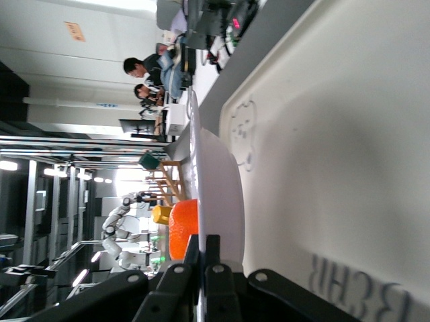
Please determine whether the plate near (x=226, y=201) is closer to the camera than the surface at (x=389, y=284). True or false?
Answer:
false
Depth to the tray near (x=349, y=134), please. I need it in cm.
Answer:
16.0cm, roughly.
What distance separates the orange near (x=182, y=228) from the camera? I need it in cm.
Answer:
Somewhere near 21.7cm.
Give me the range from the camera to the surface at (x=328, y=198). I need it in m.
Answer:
The depth is 0.177m.
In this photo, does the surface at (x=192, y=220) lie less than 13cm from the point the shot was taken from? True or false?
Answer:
false
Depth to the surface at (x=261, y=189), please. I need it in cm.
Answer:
Around 27.9cm.
